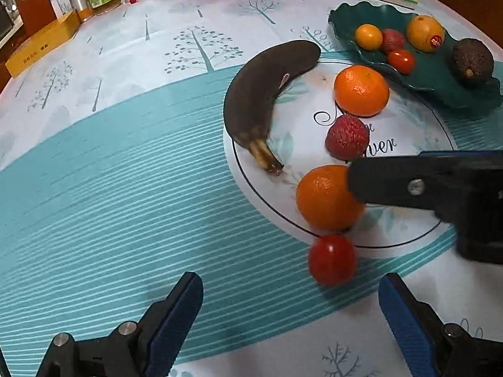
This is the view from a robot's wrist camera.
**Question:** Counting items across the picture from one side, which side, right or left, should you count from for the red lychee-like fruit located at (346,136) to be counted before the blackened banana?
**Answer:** Right

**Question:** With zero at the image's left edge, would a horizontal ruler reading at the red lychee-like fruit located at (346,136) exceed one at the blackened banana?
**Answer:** Yes

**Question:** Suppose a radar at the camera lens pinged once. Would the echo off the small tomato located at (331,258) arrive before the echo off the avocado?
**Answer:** Yes

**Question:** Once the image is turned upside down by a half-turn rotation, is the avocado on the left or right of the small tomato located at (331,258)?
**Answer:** Left

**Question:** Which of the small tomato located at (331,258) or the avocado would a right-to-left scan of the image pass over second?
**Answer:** The small tomato

